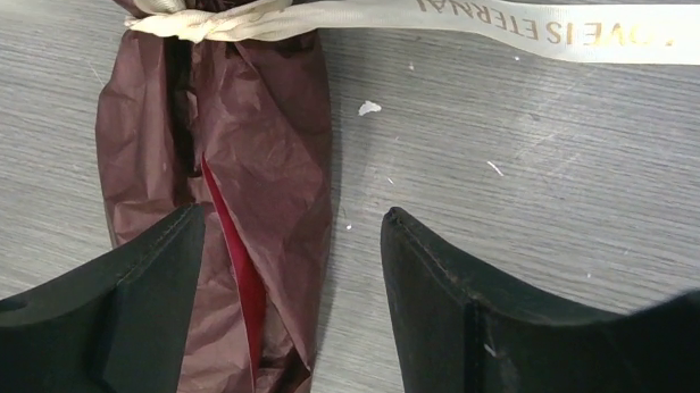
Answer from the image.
**In which lateral direction, left or right, does the wrapping paper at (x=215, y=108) sit relative to the gripper?**
left

**distance from camera to the wrapping paper in m? Number only.**
0.190

**distance camera the cream ribbon
Give it in m. Number only.**
0.200

**Tell me whether the cream ribbon is left or right of the end effector.**
right

